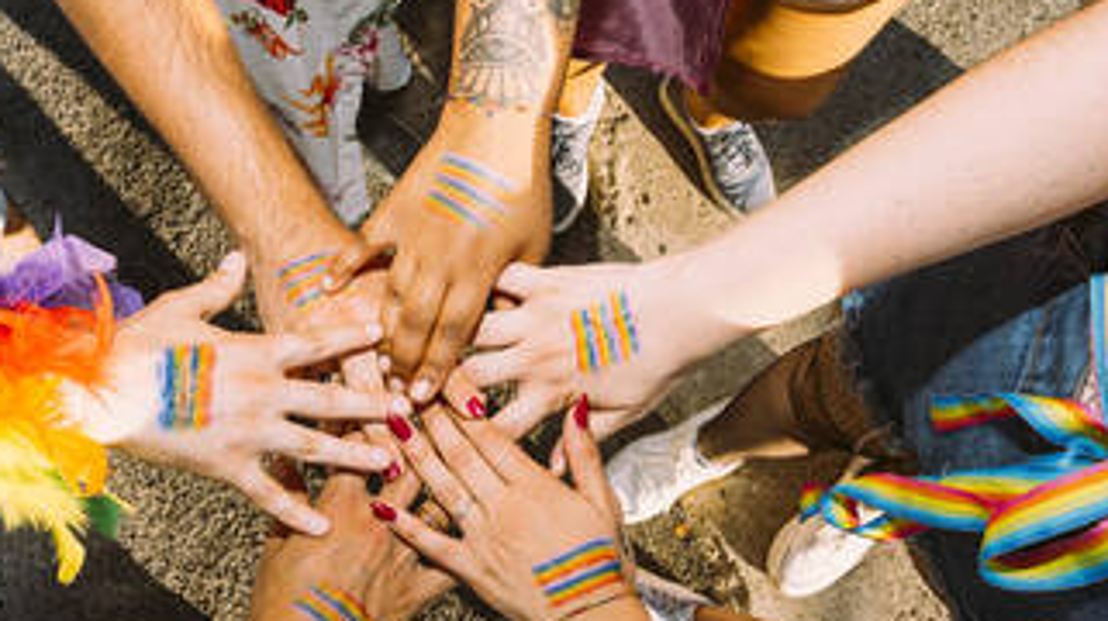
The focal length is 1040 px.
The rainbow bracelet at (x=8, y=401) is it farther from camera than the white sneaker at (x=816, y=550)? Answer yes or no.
no
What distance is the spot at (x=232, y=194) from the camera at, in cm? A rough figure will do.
82
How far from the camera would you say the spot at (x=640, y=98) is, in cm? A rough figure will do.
122
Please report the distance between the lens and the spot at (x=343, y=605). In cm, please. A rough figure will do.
79
